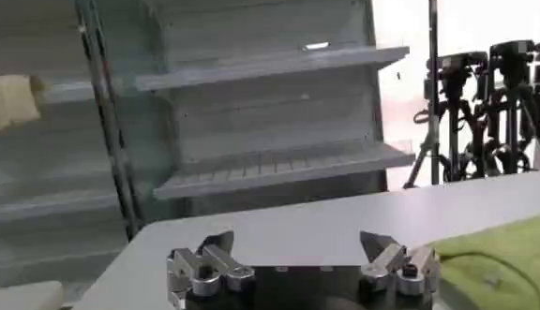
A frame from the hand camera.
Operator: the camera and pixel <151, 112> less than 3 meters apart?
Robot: Yes.
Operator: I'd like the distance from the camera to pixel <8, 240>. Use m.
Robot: About 1.325 meters.
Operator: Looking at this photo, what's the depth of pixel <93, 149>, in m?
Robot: About 1.325 meters.
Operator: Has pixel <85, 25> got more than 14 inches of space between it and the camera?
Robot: Yes.
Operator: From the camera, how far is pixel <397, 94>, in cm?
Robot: About 139.1 centimeters.
